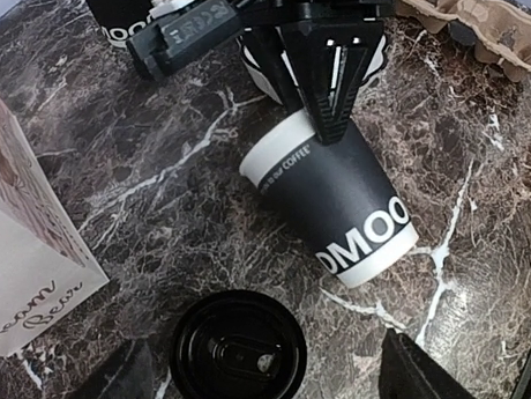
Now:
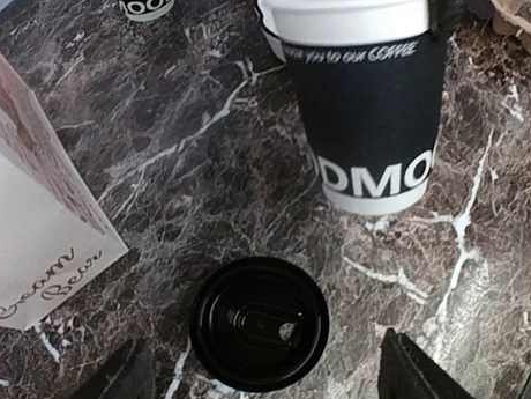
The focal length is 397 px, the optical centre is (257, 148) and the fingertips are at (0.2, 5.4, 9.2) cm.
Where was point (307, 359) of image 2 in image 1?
[285, 390]
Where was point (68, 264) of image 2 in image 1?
[49, 295]
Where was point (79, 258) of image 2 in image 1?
[60, 290]
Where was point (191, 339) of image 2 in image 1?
[170, 369]
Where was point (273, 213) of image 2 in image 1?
[251, 245]
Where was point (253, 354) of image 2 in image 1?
[232, 385]
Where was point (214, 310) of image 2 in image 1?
[193, 342]
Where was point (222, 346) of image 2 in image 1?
[201, 377]
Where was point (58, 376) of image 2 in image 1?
out of view
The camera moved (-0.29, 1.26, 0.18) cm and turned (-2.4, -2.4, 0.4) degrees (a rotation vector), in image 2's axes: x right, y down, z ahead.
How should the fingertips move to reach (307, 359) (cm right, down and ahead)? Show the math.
In image 1: (285, 390)
Lens distortion: too large to triangulate
Depth ≈ 21.7 cm
Right of the camera ≈ 3.1 cm
Down from the camera ≈ 12.8 cm
From the fingertips = (right, down, depth) − fingertips = (3.1, 12.8, 21.7) − (0.2, 5.4, 9.2) = (2.9, 7.4, 12.5) cm
Would closing now pinch that exact spot? no
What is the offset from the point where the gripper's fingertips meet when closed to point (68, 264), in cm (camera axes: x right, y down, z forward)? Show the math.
In image 1: (49, 295)
Lens distortion: too large to triangulate
Depth ≈ 22.9 cm
Right of the camera ≈ -12.2 cm
Down from the camera ≈ 7.5 cm
From the fingertips = (right, down, depth) − fingertips = (-12.2, 7.5, 22.9) − (0.2, 5.4, 9.2) = (-12.4, 2.1, 13.7) cm
Would closing now pinch that exact spot? no
